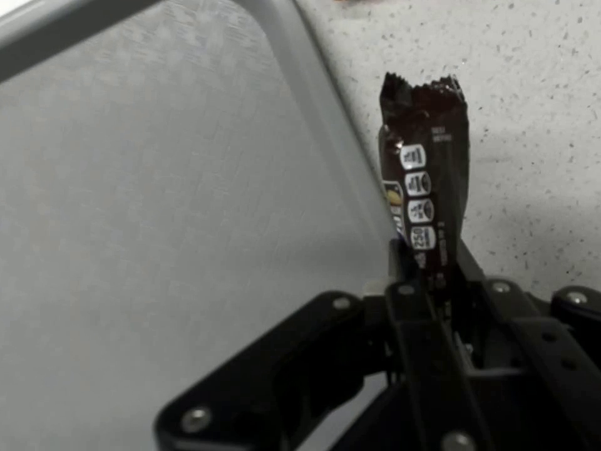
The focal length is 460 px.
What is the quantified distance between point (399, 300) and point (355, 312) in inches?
0.46

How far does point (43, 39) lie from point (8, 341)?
175 millimetres

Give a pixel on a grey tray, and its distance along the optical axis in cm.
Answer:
(158, 188), 25.5 cm

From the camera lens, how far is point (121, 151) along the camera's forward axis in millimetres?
252

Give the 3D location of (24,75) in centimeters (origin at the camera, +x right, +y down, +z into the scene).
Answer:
(-14.0, -7.7, 24.8)

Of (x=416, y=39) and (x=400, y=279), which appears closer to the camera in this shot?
(x=400, y=279)

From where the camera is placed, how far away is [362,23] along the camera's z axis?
22.5 cm

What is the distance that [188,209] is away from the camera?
0.256m

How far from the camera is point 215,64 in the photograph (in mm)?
235

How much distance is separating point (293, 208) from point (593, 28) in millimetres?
177

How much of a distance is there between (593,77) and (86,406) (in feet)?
1.129

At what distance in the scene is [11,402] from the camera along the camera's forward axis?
0.301m

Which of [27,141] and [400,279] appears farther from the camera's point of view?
[27,141]

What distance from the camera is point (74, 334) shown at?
0.283 meters

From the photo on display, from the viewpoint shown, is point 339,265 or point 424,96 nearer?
point 424,96

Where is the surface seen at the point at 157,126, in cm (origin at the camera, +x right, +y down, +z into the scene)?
(-7.4, -5.2, 24.7)

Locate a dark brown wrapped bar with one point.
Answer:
(425, 156)

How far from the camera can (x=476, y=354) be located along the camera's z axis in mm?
128

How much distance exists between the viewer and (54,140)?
25.5 cm
